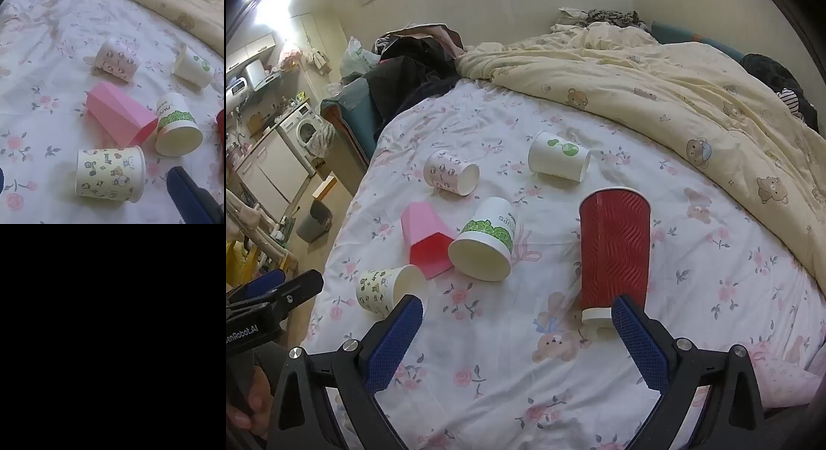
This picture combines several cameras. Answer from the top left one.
**The pink-print cup near (118,59): how wide in mm?**
About 71 millimetres across.

**dist the pink faceted cup near (119,116) to the cartoon-print cup near (110,174) in mm?**
approx 80 millimetres

**I'd like to know which is nearer the camera: the pink-print cup near (118,59) or the cartoon-print cup near (110,174).**
It looks like the cartoon-print cup is nearer.

**What distance separates the green-sprout cup near (193,67) from the camera in mm?**
That's 340 millimetres.

**What distance separates the pink faceted cup near (119,116) from the camera in mm?**
242 millimetres.

